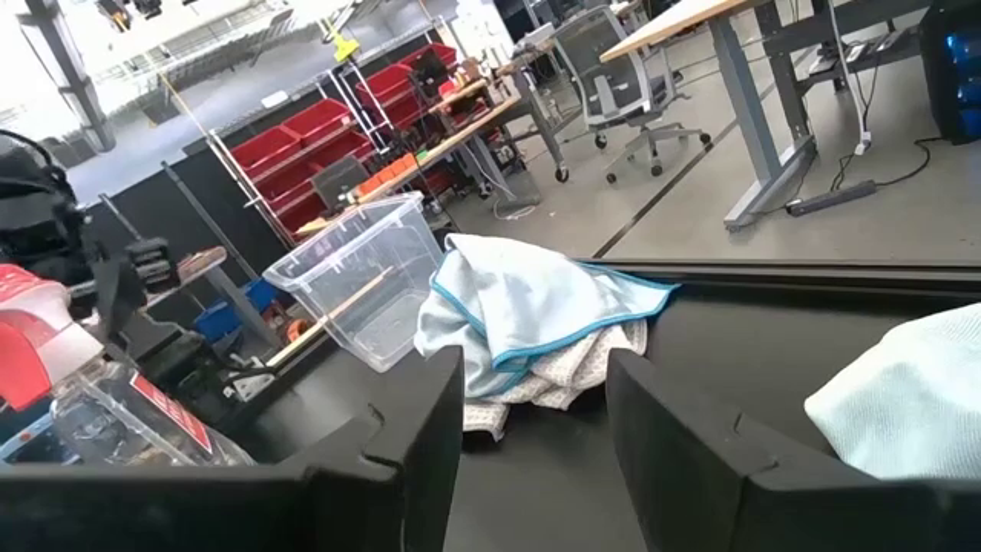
<question>How far in front of the end effector tip, along its axis, is the light blue towel near (518,301)? Reply in plain English.</question>
<answer>Still 26.0 centimeters.</answer>
